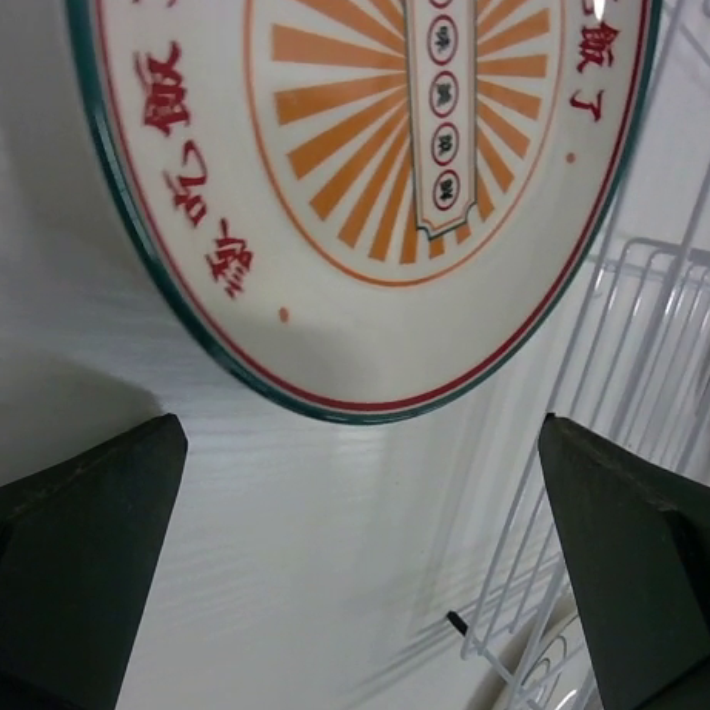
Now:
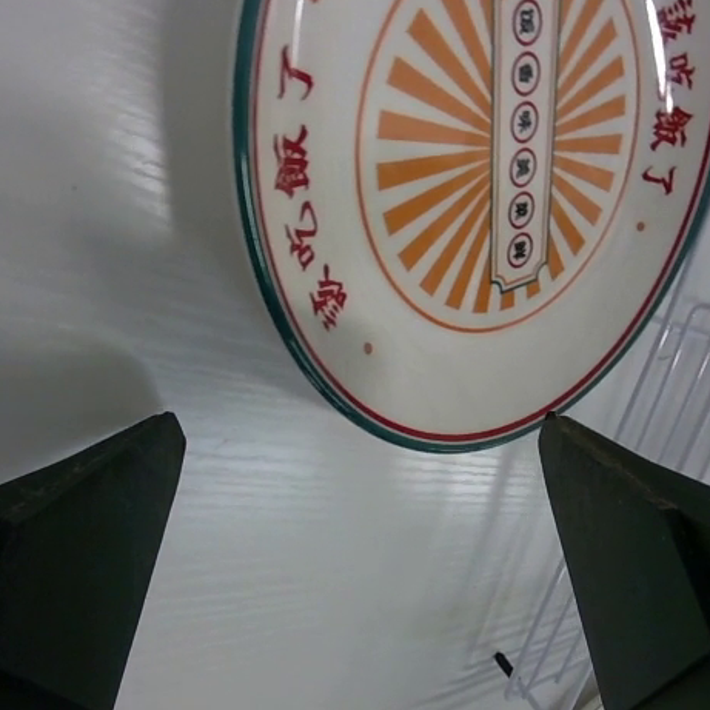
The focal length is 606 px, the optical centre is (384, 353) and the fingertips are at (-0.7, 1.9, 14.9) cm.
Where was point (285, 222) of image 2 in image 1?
[163, 168]
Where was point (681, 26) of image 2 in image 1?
out of view
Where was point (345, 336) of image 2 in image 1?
[255, 303]
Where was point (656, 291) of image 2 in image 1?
[590, 228]
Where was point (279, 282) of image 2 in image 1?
[163, 245]
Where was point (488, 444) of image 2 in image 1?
[430, 407]
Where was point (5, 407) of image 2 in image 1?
out of view
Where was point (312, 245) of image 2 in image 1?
[202, 196]
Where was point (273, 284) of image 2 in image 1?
[155, 248]
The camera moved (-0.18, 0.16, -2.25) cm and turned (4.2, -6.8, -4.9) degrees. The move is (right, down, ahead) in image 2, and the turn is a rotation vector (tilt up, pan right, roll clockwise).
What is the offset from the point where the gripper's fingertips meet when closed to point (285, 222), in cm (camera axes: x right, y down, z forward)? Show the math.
In image 1: (163, 168)
Lens distortion: small
Without the rotation = (163, 168) rotated by (-4.2, 6.8, 4.9) degrees = (259, 207)
Parallax in x = 259 - 285 = -26 px
Pixels from centre = 259 - 384 = -125 px
Depth = (focal length · move right - pixels from centre · move ahead) / parallax = (606 · (-0.18) - (-125) · (-2.25)) / (-26) = (-109.08 - 281.25) / (-26) = -390.33 / (-26) = 15.0 cm
Right of the camera = (x - centre x) · depth / focal length = (285 - 384) · 15.0 / 606 = -2.5 cm
Down from the camera = (y - centre y) · depth / focal length = (222 - 353) · 15.0 / 606 = -3.2 cm
From the fingertips = (right, down, depth) - fingertips = (-2.5, -3.2, 15.0) - (-0.7, 1.9, 14.9) = (-1.8, -5.1, 0.1) cm
Is that point where the fingertips would close? no
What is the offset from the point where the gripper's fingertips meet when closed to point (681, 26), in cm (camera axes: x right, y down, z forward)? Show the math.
In image 1: out of view, so can't triangulate
Estimated depth ≈ 21.1 cm
Right of the camera ≈ 10.5 cm
Down from the camera ≈ -11.5 cm
From the fingertips = (right, down, depth) - fingertips = (10.5, -11.5, 21.1) - (-0.7, 1.9, 14.9) = (11.2, -13.4, 6.2) cm
Is that point where the fingertips would close? no
